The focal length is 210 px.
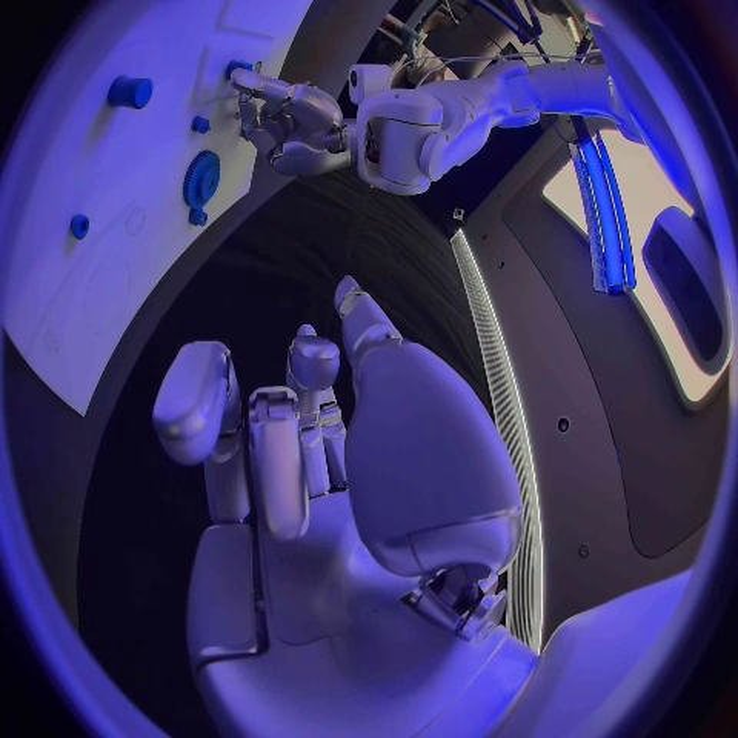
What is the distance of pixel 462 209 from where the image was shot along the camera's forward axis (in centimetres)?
244.8

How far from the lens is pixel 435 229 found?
2.414 m

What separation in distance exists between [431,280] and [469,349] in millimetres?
552

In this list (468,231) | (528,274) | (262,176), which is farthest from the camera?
(468,231)

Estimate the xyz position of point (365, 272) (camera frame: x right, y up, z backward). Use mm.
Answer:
(11, 436, -1116)

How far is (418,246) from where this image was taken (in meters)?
1.777

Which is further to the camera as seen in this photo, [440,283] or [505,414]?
[440,283]

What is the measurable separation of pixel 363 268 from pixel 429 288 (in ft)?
2.152

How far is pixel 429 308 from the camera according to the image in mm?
1395

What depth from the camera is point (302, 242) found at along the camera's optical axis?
920 mm

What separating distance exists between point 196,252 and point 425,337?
1163mm

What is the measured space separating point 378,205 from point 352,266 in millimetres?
980

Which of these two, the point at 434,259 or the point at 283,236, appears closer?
the point at 283,236

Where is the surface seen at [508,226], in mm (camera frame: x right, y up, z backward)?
(1574, 1248, -1729)

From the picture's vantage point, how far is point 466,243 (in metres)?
2.310

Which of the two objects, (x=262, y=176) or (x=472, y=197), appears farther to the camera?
(x=472, y=197)

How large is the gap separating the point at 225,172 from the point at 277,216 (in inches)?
31.86

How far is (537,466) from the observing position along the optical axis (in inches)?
37.77

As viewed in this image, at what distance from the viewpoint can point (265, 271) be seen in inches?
29.02

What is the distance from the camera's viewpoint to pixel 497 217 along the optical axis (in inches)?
75.24

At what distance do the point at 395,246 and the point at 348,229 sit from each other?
448 mm

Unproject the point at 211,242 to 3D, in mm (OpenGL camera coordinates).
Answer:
(-276, 187, -292)

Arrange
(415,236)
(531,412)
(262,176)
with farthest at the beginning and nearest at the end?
(415,236) → (531,412) → (262,176)
